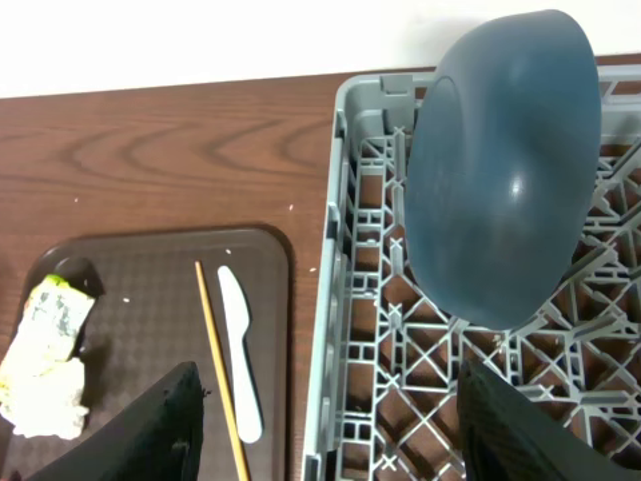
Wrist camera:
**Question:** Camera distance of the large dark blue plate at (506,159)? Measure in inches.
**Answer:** 7.8 inches or so.

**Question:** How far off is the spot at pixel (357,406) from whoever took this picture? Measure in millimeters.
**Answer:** Approximately 386 millimeters.

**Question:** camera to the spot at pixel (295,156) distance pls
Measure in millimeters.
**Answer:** 501 millimeters from the camera.

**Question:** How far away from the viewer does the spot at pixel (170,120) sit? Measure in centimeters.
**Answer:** Looks like 55.3 centimeters.

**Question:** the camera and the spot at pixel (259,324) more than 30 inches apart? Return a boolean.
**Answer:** false

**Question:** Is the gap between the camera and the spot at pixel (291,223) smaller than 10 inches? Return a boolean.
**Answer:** false

